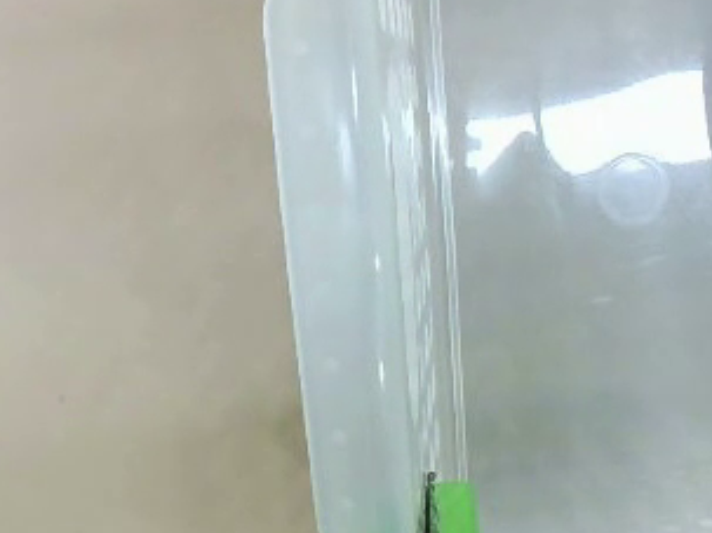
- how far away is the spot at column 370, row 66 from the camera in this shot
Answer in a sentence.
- In this image, the depth of the spot at column 370, row 66 is roughly 10.3 cm.
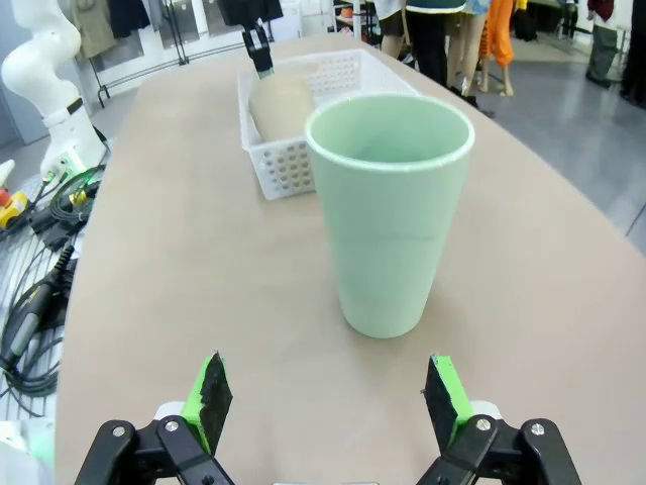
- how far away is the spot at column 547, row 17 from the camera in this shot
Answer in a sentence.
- In this image, the depth of the spot at column 547, row 17 is roughly 361.8 cm.
